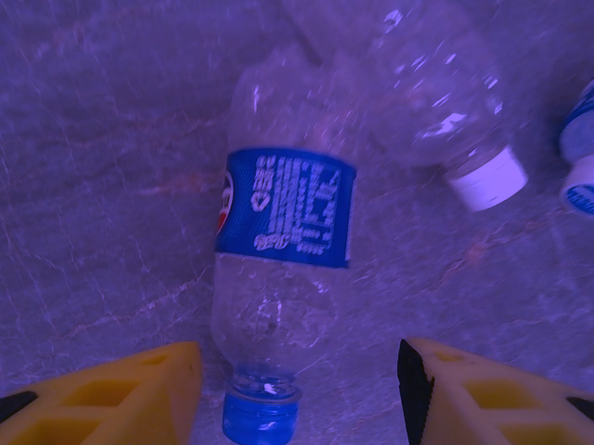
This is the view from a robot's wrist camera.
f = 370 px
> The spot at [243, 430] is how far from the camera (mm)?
Approximately 135 millimeters.
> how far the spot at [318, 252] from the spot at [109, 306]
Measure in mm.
roughly 100 millimeters
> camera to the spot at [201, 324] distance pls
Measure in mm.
170 millimeters, roughly.
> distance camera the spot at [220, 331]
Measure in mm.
Somewhere near 133 millimeters.
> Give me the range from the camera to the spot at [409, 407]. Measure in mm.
It's 85 millimeters away.
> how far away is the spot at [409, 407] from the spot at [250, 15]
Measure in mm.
Straight line: 204 millimeters.
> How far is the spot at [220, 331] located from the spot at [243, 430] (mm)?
39 millimeters or so.
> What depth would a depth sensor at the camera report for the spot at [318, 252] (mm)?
Close to 132 millimeters.
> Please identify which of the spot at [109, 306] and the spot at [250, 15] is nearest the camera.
The spot at [109, 306] is nearer the lens.
